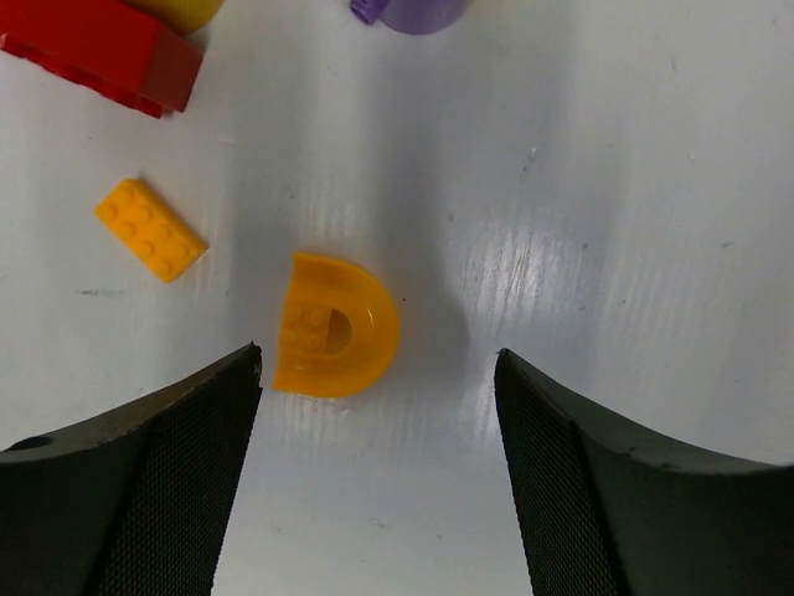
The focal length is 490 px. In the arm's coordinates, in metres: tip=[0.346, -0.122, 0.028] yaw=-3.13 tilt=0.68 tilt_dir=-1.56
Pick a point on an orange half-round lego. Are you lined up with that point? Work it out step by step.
Orange half-round lego: pixel (335, 325)
Spot straight below the gripper: (378, 343)
Error right in the picture: about -0.015 m
Error up in the picture: about 0.005 m
Picture right, in the arm's axes = (cos(yaw), sin(yaw)) = (cos(-3.13), sin(-3.13)) = (-1.000, -0.012)
Picture up, in the arm's axes = (-sin(yaw), cos(yaw)) = (0.012, -1.000)
Move = error right * picture right + error up * picture up = -0.015 * (-1.000, -0.012) + 0.005 * (0.012, -1.000) = (0.015, -0.005) m
Target = tip + move = (0.346, -0.122) + (0.015, -0.005) = (0.361, -0.127) m
Distance to move = sqrt(0.015^2 + (-0.005)^2) = 0.016 m
Lined up (within 0.02 m)? 0.016 < 0.02, so yes
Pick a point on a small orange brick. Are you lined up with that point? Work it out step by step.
Small orange brick: pixel (150, 230)
Spot straight below the gripper: (378, 343)
Error right in the picture: about -0.074 m
Error up in the picture: about 0.038 m
Picture right, in the arm's axes = (cos(yaw), sin(yaw)) = (cos(-3.13), sin(-3.13)) = (-1.000, -0.012)
Picture up, in the arm's axes = (-sin(yaw), cos(yaw)) = (0.012, -1.000)
Move = error right * picture right + error up * picture up = -0.074 * (-1.000, -0.012) + 0.038 * (0.012, -1.000) = (0.074, -0.037) m
Target = tip + move = (0.346, -0.122) + (0.074, -0.037) = (0.420, -0.159) m
Distance to move = sqrt(0.074^2 + (-0.037)^2) = 0.083 m
Lined up (within 0.02 m)? 0.083 >= 0.02, so no
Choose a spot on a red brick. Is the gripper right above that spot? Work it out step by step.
Red brick: pixel (106, 50)
Spot straight below the gripper: (378, 343)
Error right in the picture: about -0.070 m
Error up in the picture: about 0.085 m
Picture right, in the arm's axes = (cos(yaw), sin(yaw)) = (cos(-3.13), sin(-3.13)) = (-1.000, -0.012)
Picture up, in the arm's axes = (-sin(yaw), cos(yaw)) = (0.012, -1.000)
Move = error right * picture right + error up * picture up = -0.070 * (-1.000, -0.012) + 0.085 * (0.012, -1.000) = (0.071, -0.084) m
Target = tip + move = (0.346, -0.122) + (0.071, -0.084) = (0.417, -0.206) m
Distance to move = sqrt(0.071^2 + (-0.084)^2) = 0.110 m
Lined up (within 0.02 m)? 0.110 >= 0.02, so no
